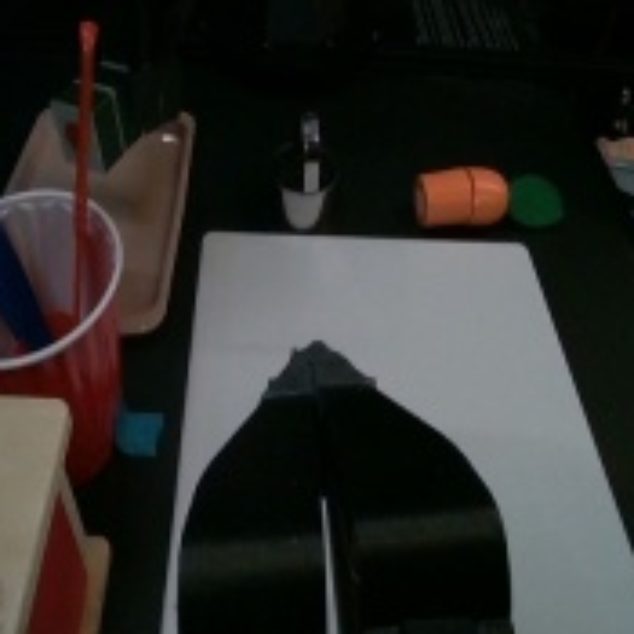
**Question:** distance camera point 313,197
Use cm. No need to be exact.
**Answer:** 42 centimeters

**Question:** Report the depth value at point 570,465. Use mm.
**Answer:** 355 millimeters

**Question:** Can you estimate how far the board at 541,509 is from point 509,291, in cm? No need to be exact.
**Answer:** 14 centimeters

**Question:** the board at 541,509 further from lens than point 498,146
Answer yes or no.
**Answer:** no

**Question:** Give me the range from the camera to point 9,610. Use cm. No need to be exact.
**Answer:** 18 centimeters

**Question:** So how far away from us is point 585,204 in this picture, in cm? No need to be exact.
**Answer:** 49 centimeters

